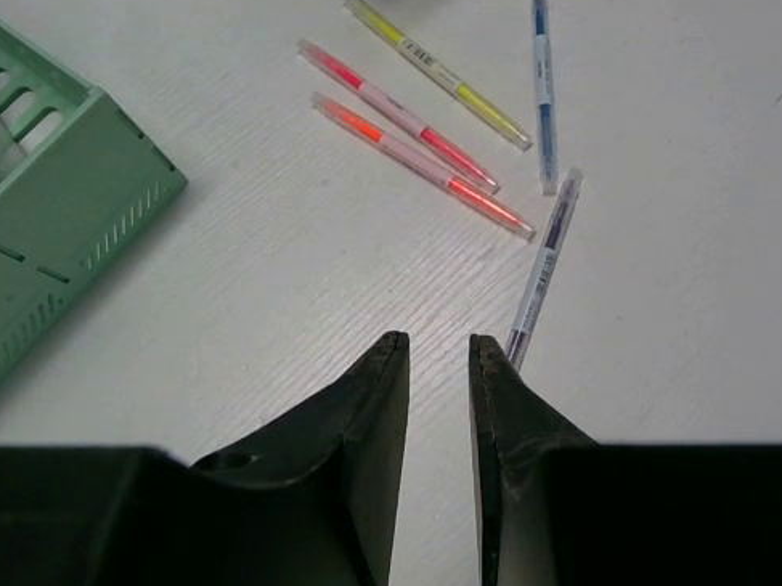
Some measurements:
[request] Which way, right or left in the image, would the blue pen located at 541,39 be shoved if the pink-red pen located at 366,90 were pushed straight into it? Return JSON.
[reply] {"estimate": "right"}
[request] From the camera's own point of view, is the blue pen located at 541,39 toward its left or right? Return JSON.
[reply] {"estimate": "right"}
